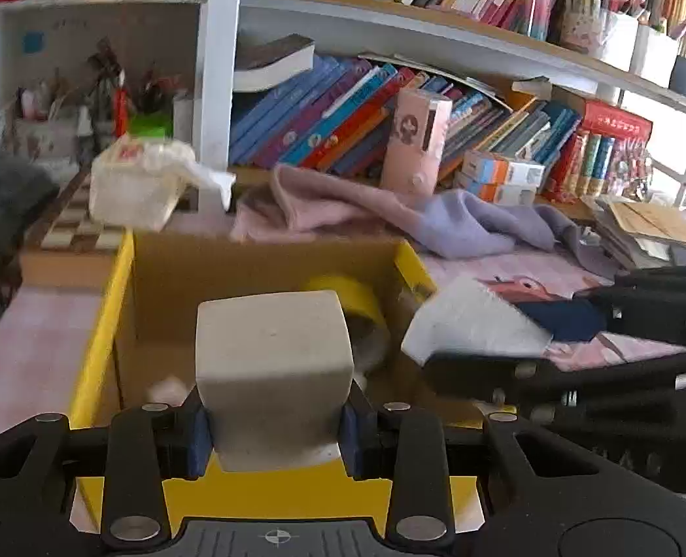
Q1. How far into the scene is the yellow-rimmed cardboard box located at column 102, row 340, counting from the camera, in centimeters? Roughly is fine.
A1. 26

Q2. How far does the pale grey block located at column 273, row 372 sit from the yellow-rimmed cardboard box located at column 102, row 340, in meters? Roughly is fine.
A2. 0.20

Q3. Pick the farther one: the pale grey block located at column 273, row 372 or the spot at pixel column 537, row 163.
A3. spot at pixel column 537, row 163

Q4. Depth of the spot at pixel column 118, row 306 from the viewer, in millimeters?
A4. 300

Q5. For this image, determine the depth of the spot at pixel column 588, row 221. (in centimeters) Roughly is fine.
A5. 85

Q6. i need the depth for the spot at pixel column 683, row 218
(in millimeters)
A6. 733

